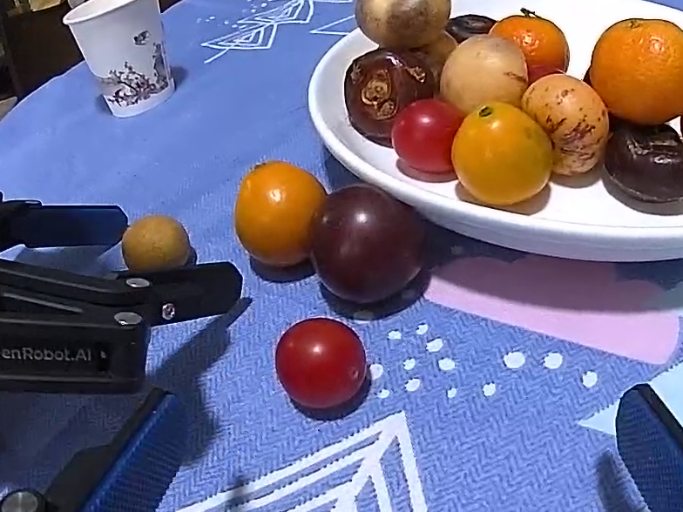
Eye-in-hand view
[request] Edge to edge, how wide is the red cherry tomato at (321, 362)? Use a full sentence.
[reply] To fit around the red cherry tomato at (321, 362), the fingers should spread 2.7 cm.
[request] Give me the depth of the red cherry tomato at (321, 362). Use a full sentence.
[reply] Judging by eye, the red cherry tomato at (321, 362) is 14.8 cm from the camera.
